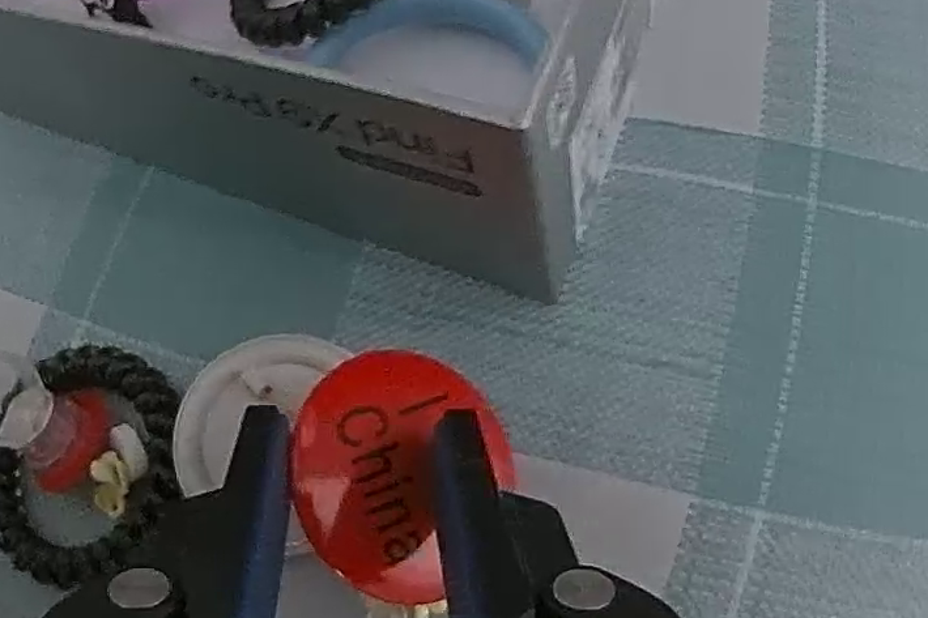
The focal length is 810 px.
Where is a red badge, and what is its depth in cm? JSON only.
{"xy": [360, 439], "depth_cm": 11.4}
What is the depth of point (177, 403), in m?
0.155
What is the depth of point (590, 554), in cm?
12.5
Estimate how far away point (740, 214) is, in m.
0.142
